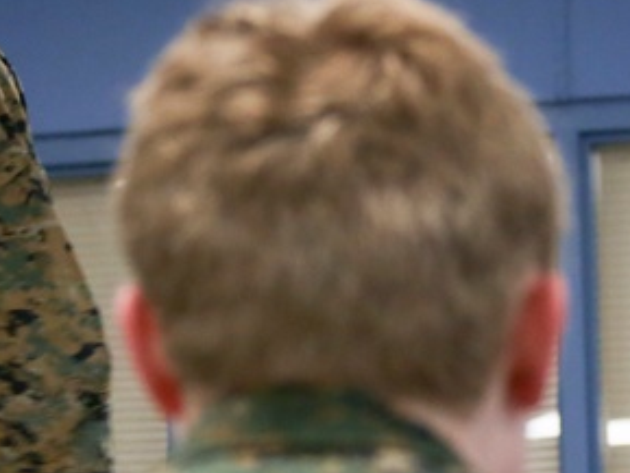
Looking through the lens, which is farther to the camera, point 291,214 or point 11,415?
point 11,415

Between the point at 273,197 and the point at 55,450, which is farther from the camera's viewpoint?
the point at 55,450

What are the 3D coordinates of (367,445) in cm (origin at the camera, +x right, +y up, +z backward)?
(2, -9, -121)

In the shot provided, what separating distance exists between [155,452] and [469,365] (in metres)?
6.41

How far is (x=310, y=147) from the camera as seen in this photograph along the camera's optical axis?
1207 millimetres

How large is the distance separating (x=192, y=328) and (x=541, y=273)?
0.16 m

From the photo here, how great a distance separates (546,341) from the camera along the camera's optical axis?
127cm

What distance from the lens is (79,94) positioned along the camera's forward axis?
24.8 feet

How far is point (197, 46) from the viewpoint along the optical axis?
1.28m

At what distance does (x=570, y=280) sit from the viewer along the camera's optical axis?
23.4 ft

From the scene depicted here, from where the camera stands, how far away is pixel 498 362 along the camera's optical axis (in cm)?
125

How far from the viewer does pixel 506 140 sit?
1236mm

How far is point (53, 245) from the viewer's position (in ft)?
9.02

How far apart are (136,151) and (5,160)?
5.04 ft

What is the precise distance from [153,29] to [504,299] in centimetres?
638

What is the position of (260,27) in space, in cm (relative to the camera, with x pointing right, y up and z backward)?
(-2, 9, -128)

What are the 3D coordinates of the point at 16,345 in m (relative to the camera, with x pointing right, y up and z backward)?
(-0.28, -0.10, -2.68)

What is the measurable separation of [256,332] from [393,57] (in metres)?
0.14

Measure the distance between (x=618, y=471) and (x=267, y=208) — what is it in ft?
20.4

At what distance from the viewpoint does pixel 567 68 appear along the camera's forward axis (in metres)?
7.35

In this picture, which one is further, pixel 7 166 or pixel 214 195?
pixel 7 166
